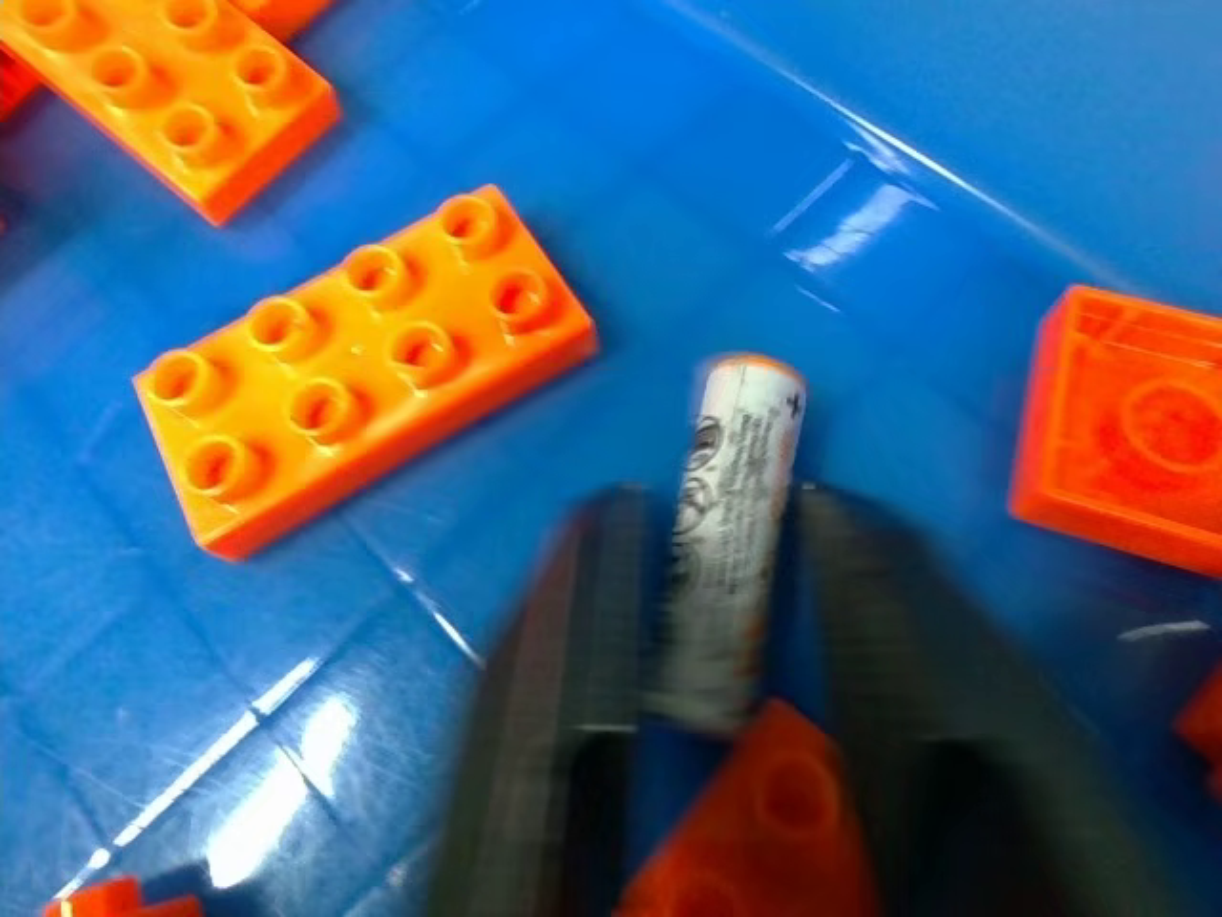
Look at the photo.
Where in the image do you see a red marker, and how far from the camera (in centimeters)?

There isn't a red marker in this view.

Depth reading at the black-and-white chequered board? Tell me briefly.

No black-and-white chequered board in view, so I can't say.

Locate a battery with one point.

732,516

